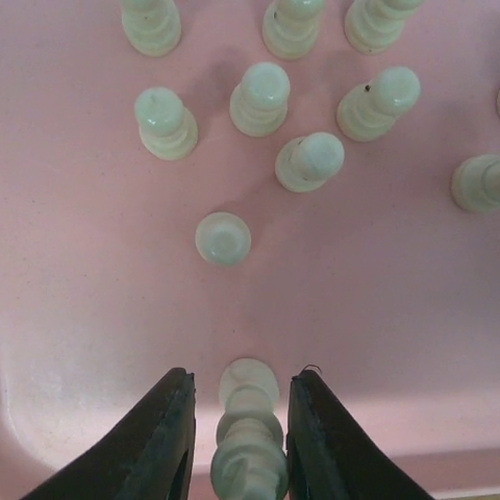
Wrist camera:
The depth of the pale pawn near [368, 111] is 106 millimetres.
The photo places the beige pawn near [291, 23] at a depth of 105 millimetres.
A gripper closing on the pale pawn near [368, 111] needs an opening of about 13 millimetres.
